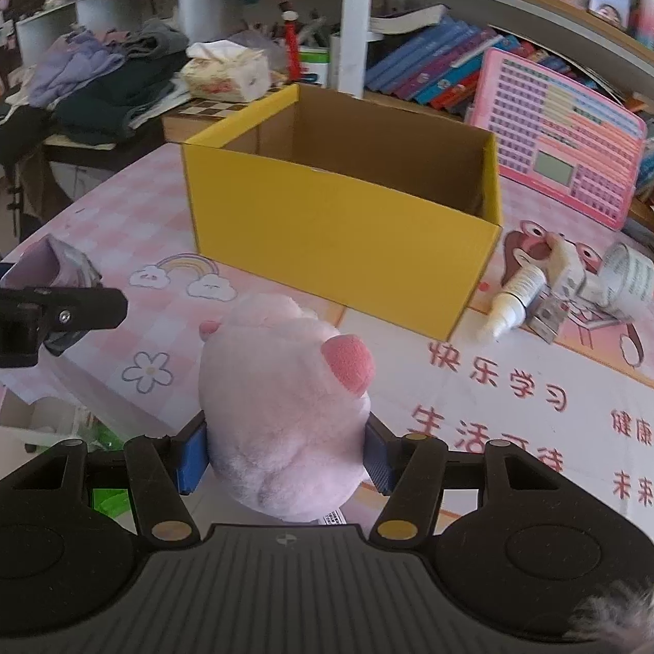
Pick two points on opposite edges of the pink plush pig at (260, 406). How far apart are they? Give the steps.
Real span ~ 5.6 cm
Edges: (199, 404), (369, 412)
Apparent span = sqrt((369 - 199)**2 + (412 - 404)**2) = 170 px
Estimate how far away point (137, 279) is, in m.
0.34
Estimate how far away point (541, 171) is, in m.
0.48
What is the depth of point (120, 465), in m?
0.08
